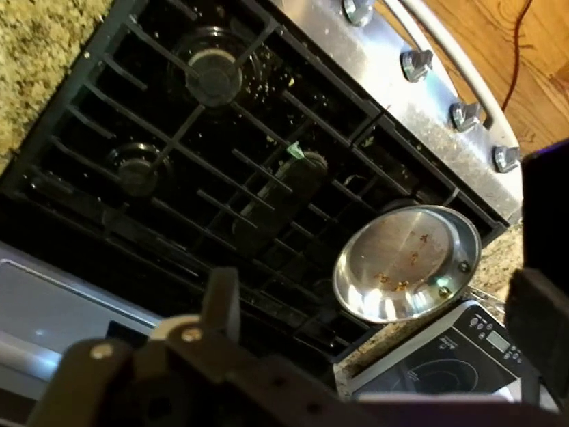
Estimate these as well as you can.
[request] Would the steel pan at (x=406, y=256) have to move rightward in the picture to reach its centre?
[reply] no
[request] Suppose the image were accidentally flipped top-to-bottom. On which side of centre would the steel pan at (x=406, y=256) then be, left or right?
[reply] right
